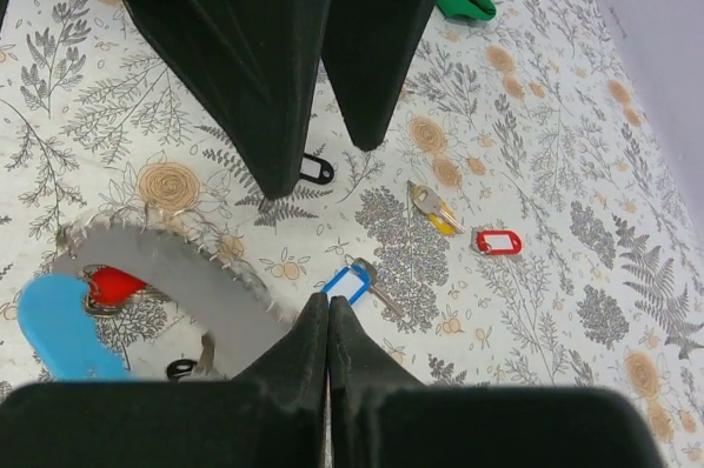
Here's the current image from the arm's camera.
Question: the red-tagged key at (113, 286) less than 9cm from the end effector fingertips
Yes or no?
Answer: No.

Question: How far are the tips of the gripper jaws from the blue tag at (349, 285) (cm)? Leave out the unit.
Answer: 18

